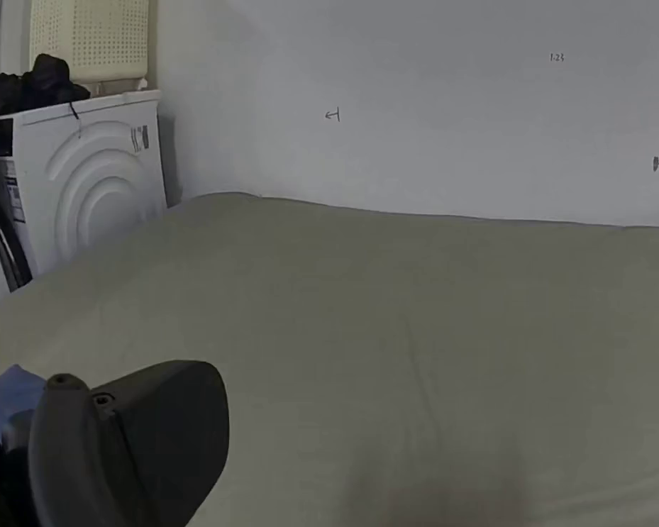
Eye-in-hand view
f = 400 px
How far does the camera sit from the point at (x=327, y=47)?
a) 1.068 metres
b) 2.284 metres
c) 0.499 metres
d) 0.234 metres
a
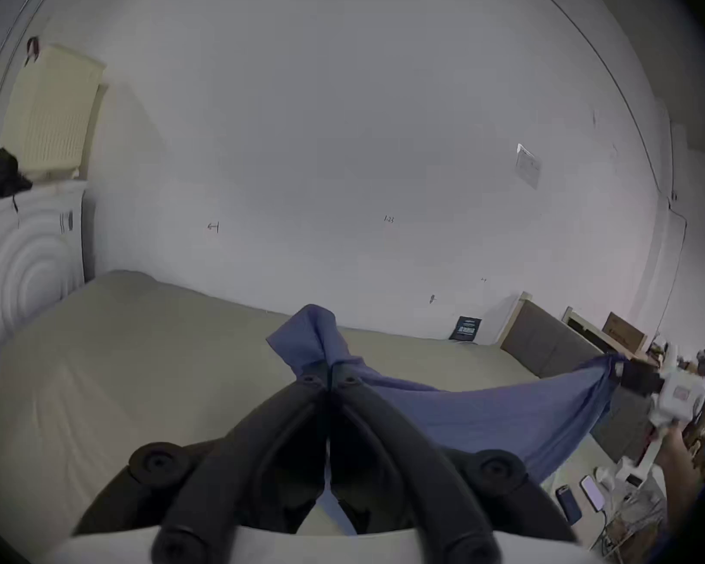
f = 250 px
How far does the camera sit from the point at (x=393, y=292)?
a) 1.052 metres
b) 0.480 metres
a
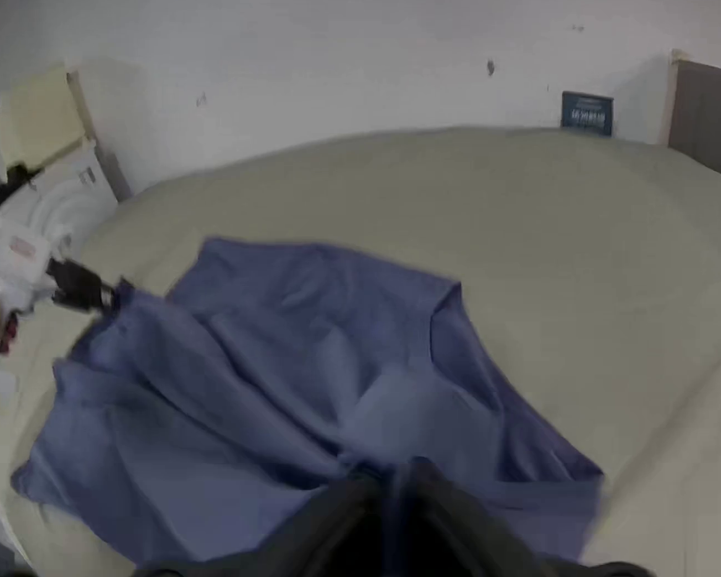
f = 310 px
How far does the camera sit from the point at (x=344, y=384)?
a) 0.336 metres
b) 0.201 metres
b
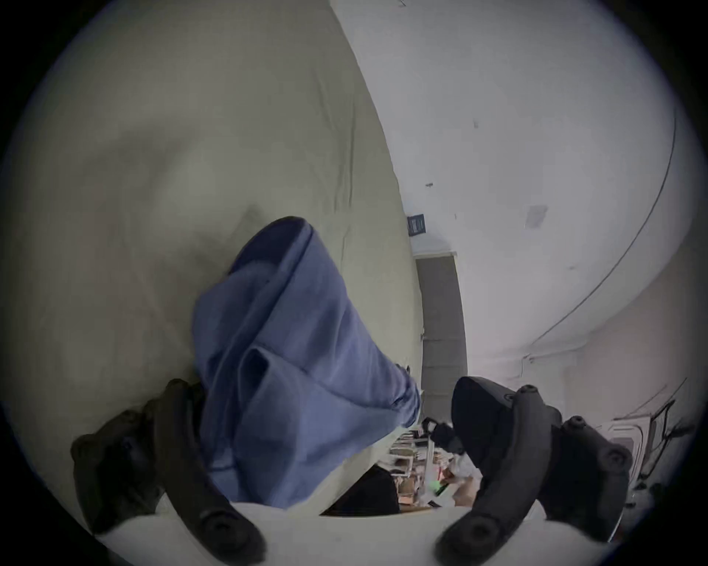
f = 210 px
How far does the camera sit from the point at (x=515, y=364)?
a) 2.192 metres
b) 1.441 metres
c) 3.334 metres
c
